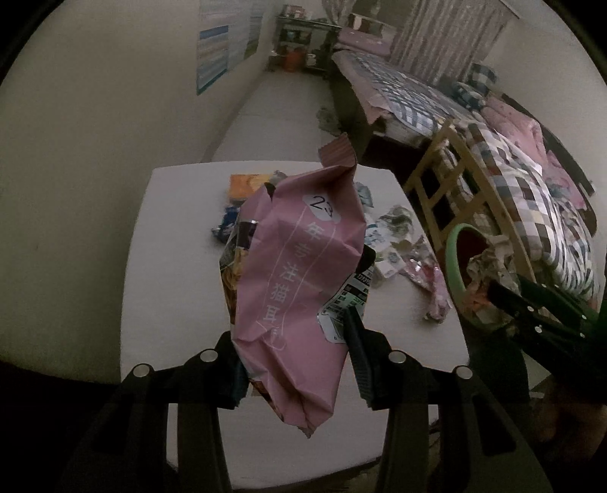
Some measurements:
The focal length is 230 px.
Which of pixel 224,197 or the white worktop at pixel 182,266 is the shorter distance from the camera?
white worktop at pixel 182,266
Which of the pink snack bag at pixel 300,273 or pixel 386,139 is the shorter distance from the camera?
pink snack bag at pixel 300,273
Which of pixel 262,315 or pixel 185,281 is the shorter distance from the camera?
pixel 262,315
